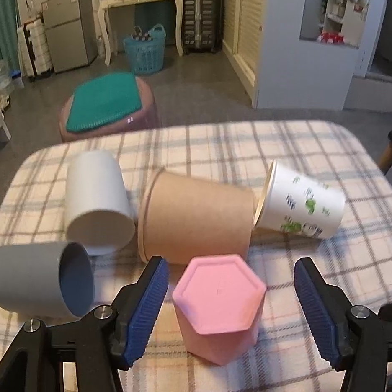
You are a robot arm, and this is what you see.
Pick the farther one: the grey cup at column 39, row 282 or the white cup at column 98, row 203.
white cup
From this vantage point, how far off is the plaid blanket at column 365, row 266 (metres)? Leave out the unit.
0.248
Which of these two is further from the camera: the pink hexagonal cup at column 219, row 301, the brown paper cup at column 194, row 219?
brown paper cup
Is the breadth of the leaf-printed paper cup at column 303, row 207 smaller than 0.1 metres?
yes
